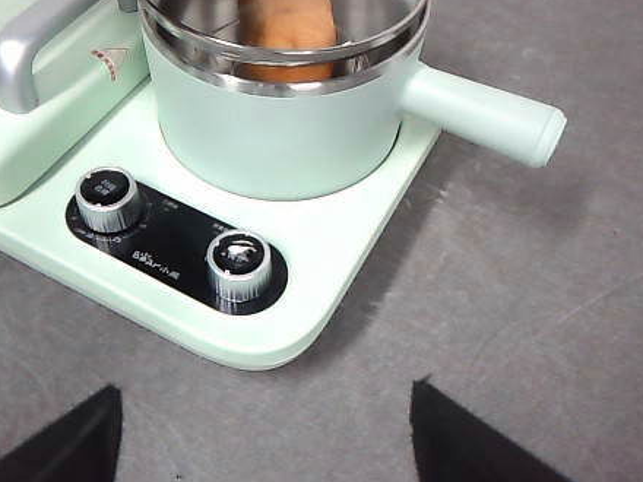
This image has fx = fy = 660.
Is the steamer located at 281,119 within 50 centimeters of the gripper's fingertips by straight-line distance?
Yep
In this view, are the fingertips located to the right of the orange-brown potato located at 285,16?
Nope
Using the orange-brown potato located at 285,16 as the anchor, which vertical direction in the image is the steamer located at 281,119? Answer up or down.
down
